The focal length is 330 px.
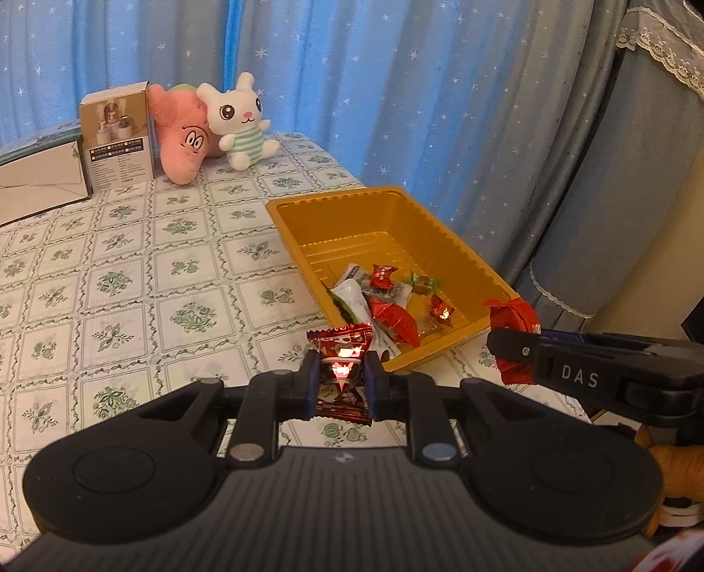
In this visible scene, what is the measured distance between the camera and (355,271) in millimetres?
395

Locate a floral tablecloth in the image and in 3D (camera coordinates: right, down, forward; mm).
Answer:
[132,282], at (-267, 5, 356)

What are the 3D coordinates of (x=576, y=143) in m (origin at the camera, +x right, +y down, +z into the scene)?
(0.840, -0.485, 0.892)

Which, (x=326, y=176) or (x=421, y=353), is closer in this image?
(x=421, y=353)

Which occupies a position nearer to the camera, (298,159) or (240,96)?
(240,96)

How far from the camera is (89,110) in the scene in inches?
15.37

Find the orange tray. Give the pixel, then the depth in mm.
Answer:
(304, 229), 443 mm

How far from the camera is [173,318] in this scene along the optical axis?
0.331 m

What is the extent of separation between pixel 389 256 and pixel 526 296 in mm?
1002

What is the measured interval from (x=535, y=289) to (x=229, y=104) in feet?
3.964

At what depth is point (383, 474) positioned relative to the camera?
54 mm

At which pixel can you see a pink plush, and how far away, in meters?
(183, 141), 0.526 meters

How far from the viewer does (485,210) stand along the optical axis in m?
1.140

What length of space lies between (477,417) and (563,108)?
1.195 metres

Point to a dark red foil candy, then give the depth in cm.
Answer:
[343, 374], 14.4 cm

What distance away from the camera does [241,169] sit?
1.881 ft

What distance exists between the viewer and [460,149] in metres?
1.014

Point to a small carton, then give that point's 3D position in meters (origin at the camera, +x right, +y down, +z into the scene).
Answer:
[117, 137], at (-0.410, -0.256, 0.452)

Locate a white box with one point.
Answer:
(40, 176)

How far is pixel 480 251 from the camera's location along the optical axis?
1.238 meters

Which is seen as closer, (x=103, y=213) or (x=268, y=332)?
(x=268, y=332)

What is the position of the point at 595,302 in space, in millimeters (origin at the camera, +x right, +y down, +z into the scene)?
(977, 96, 993)

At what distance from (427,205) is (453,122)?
339 millimetres
